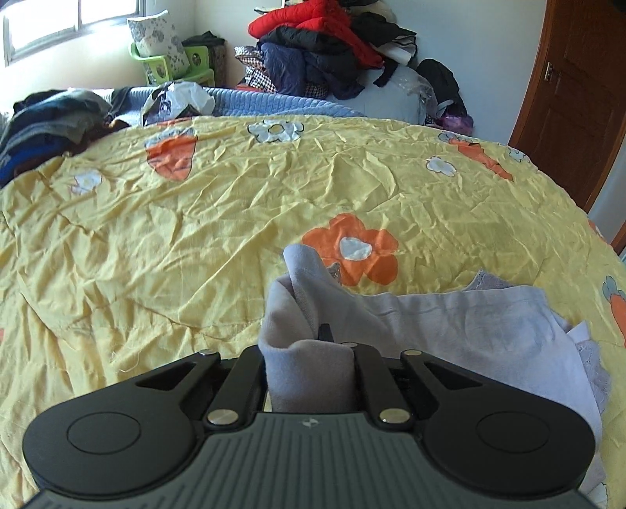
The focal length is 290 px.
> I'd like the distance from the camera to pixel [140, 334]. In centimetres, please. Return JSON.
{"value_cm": 19.3}
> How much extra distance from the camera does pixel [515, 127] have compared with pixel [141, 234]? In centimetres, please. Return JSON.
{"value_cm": 120.3}
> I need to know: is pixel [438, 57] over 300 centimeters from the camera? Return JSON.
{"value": false}
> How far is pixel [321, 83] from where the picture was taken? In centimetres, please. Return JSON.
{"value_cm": 118.4}
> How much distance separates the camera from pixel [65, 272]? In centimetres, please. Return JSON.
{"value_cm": 22.1}
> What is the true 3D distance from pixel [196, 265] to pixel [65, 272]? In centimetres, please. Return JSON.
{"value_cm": 15.0}
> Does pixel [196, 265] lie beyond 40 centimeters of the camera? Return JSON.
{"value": false}
